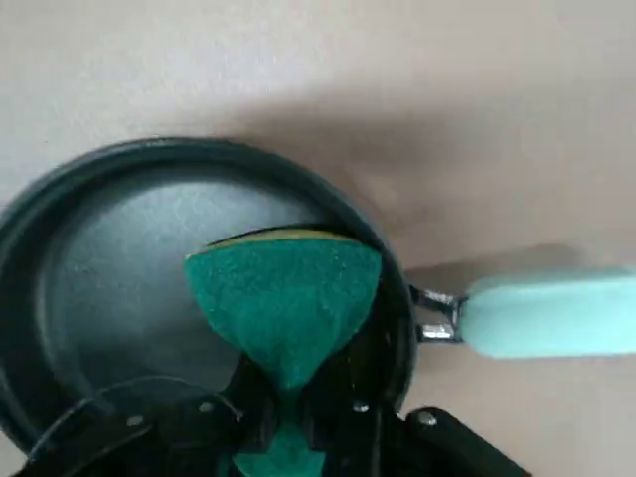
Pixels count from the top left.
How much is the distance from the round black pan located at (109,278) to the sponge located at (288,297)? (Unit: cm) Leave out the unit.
8.3
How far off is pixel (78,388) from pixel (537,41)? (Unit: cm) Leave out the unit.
23.4
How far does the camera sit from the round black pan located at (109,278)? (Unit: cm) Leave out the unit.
15.8
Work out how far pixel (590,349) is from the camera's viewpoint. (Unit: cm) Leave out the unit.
12.8
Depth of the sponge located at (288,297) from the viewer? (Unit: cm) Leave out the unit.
12.7
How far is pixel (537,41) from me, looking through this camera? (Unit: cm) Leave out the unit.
13.9
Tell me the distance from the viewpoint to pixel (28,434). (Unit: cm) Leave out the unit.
15.3
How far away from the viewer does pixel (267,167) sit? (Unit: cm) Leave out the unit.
12.5
